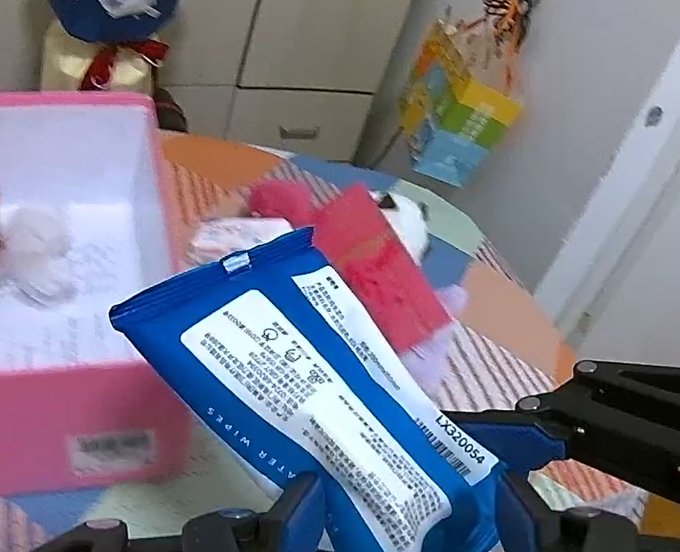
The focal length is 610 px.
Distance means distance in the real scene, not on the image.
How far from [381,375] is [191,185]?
0.465m

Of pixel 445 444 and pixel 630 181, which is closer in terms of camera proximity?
pixel 445 444

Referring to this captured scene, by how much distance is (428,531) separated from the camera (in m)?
0.162

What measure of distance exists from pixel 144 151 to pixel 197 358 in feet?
1.114

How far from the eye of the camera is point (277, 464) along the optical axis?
16.2cm

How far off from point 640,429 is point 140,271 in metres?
0.389

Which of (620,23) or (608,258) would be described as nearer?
(620,23)

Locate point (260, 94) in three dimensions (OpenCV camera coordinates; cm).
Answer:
(-17.8, -39.6, 127.4)

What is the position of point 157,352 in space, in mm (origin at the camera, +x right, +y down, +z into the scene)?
(-53, 21, 171)

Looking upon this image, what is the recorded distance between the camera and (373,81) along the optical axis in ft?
4.524

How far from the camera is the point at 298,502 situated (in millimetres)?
120

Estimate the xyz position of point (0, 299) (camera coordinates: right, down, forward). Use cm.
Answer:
(-25.8, 1.1, 40.7)

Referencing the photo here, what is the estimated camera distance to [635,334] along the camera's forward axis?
115.2cm

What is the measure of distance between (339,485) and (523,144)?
3.114 ft

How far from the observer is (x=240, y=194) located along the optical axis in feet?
2.021

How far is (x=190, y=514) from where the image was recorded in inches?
13.06

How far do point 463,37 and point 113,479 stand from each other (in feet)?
3.068

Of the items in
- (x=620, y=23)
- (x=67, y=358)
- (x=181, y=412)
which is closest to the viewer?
(x=181, y=412)

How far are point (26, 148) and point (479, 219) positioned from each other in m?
0.844

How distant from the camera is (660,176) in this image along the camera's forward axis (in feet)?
2.894

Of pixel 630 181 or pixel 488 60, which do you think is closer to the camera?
pixel 630 181

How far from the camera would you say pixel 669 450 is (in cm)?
14.9

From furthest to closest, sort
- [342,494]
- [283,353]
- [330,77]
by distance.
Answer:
[330,77], [283,353], [342,494]
